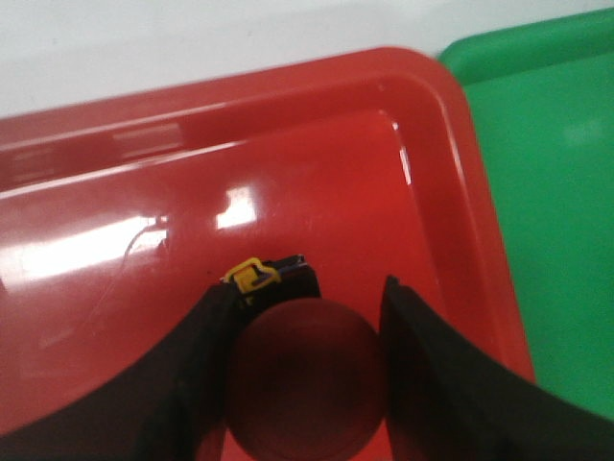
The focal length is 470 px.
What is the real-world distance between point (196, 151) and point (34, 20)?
0.088 meters

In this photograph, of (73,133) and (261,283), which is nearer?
(261,283)

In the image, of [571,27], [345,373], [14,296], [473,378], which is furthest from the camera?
[571,27]

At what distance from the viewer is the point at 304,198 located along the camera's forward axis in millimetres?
231

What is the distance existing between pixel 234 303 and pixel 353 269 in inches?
5.02

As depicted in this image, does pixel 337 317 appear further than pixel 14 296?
No

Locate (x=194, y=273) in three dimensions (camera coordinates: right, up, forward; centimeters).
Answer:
(-5.3, -3.0, 22.0)

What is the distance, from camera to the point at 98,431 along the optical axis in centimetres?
6.2

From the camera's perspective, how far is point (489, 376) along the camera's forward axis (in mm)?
76

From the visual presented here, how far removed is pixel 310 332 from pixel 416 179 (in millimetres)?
155

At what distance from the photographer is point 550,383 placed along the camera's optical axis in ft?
0.863

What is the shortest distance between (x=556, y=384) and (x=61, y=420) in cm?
27.2

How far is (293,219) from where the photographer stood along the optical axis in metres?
0.230

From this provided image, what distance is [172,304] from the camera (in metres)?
0.218

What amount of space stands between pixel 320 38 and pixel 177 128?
0.089m

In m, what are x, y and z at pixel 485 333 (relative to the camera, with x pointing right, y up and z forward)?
(0.085, -0.059, 0.226)

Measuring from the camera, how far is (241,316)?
0.124 meters

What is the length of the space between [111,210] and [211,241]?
46 millimetres

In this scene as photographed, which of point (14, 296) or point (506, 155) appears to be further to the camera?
point (506, 155)

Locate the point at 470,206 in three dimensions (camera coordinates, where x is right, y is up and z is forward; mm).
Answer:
(75, 1, 218)

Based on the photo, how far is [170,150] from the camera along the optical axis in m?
0.212

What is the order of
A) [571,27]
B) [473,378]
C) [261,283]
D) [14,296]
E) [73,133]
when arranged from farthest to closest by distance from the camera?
[571,27] > [14,296] > [73,133] > [261,283] > [473,378]

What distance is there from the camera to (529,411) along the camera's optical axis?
0.065 m
